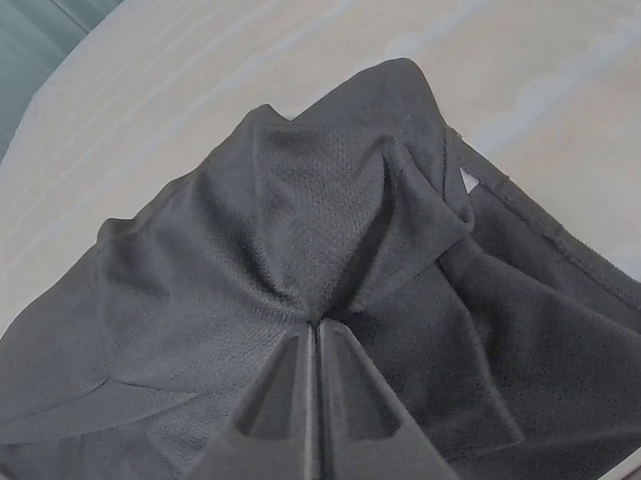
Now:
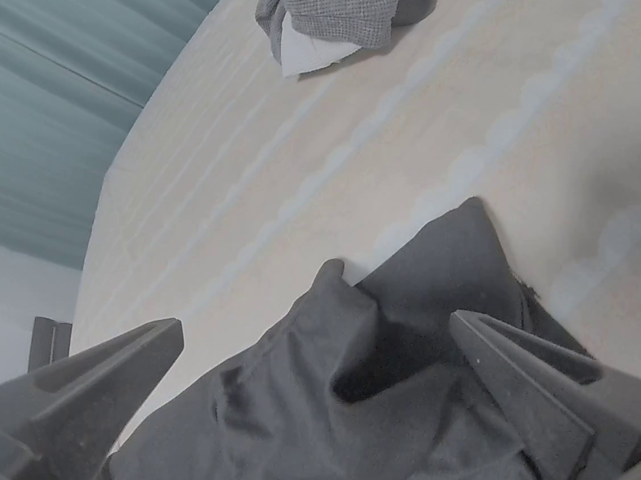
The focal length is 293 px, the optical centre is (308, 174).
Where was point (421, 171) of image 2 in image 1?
[361, 47]
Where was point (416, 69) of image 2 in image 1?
out of view
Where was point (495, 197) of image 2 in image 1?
[424, 66]
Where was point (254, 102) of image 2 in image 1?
[214, 9]
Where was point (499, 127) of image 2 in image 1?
[436, 21]
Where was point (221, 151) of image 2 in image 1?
[169, 49]
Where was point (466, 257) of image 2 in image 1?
[392, 90]
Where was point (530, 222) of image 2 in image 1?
[454, 82]
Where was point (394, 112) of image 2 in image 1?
[346, 10]
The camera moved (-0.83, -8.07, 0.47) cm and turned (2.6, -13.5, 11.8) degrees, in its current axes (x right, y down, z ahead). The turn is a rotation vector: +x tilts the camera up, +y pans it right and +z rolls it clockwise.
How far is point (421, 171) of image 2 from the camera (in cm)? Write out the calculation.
Same point in image 1: (361, 47)
Lens distortion: too large to triangulate
Depth by eye ~ 16.5 cm
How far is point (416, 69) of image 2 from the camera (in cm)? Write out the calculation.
Same point in image 1: out of view, so can't triangulate
Depth by eye ~ 19.6 cm
